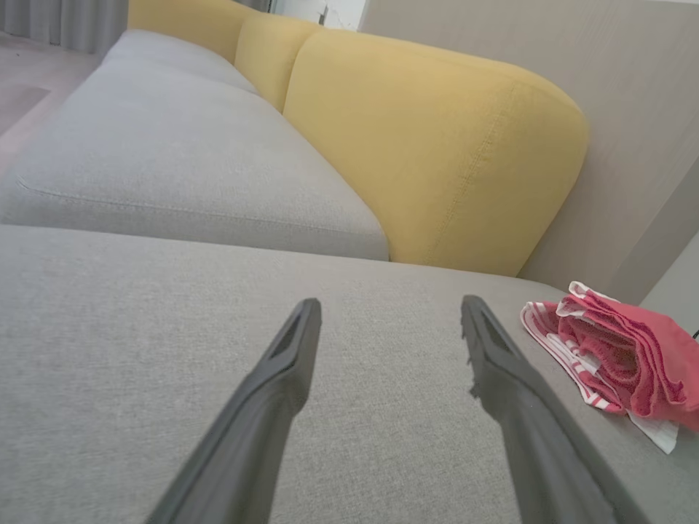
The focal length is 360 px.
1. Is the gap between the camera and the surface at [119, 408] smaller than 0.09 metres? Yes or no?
no
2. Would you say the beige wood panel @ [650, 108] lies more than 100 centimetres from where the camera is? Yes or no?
no
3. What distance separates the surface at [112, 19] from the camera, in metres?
The surface at [112, 19] sits about 2.845 metres away.
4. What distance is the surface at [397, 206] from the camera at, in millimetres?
Roughly 727 millimetres.
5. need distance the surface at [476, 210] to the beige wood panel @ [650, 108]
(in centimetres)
38.4 centimetres
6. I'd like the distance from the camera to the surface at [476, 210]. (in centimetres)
I'd estimate 62.4 centimetres.
